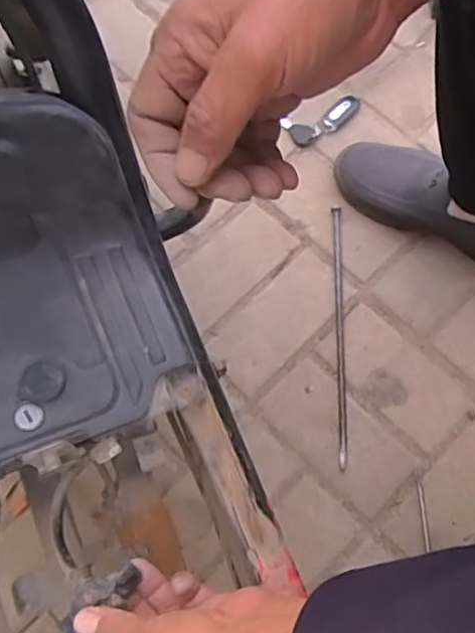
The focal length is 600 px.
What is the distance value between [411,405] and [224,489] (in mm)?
333

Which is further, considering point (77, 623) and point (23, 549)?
point (23, 549)

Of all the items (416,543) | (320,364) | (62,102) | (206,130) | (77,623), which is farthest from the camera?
(320,364)

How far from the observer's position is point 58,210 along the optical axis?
0.456 m

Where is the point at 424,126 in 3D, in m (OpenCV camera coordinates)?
(0.268, -0.268, 0.818)

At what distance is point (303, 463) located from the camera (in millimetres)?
697

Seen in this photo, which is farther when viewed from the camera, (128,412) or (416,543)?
(416,543)

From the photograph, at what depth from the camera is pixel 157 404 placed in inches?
17.51

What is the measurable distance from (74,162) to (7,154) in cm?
4.1

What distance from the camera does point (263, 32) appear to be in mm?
239

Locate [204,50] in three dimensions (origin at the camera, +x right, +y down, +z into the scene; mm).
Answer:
(-11, -112, 263)

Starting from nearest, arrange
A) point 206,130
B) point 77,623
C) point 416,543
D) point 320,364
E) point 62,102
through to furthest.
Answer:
point 206,130
point 77,623
point 62,102
point 416,543
point 320,364

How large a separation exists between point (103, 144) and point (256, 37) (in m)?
0.229

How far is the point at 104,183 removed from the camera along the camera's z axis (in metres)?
0.458

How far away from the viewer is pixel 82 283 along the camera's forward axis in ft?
1.544

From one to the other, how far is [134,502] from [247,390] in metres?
0.200

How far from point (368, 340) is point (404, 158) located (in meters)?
0.238

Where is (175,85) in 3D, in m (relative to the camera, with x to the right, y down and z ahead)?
(-0.024, -0.102, 0.277)

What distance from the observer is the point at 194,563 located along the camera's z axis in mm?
703

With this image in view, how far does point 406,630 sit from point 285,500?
449 mm

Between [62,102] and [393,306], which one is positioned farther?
[393,306]

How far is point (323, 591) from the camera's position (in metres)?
0.306

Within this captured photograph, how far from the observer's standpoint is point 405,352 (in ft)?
2.363
